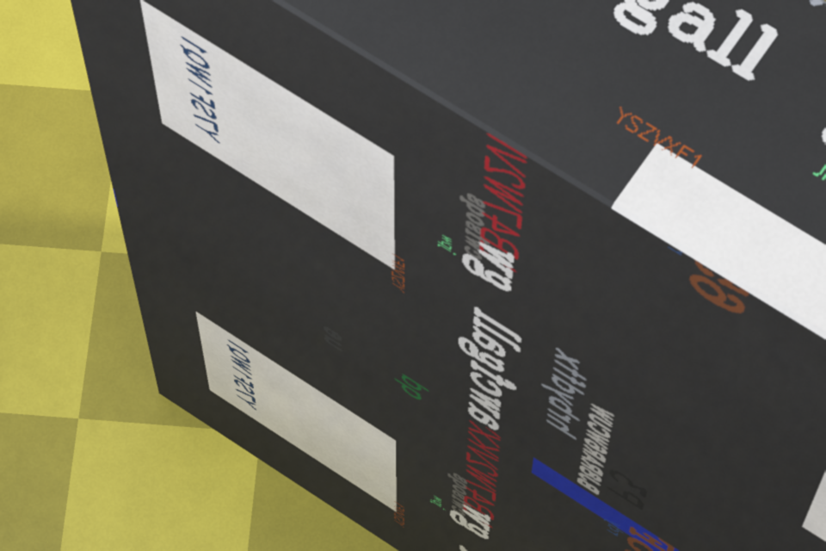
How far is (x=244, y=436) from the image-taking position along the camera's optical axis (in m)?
0.747

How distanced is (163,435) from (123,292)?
0.144 feet

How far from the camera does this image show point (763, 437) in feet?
1.728

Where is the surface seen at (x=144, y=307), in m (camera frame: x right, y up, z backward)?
(-0.068, -0.008, -0.705)

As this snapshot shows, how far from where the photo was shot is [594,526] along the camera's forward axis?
630mm

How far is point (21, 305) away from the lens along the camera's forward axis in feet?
2.544

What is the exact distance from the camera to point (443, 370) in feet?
1.989

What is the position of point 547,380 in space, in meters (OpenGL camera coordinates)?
(0.028, -0.022, -0.572)

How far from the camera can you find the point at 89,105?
0.800m

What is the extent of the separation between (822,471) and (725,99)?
0.254 ft

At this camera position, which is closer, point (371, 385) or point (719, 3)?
point (719, 3)

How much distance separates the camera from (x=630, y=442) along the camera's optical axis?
572mm

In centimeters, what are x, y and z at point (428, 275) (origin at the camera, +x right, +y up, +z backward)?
(0.3, 0.0, -56.4)

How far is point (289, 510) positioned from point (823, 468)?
0.843 ft

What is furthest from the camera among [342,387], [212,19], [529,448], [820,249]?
[342,387]

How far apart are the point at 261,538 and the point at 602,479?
0.171 meters

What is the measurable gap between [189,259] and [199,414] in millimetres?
114

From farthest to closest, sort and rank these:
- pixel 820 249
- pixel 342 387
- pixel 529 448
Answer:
pixel 342 387 → pixel 529 448 → pixel 820 249

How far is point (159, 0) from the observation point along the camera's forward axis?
0.532 meters

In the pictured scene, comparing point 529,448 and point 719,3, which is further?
point 529,448

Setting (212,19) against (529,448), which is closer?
(212,19)

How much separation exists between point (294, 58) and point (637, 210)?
0.074 m

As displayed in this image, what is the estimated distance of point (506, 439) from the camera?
618mm
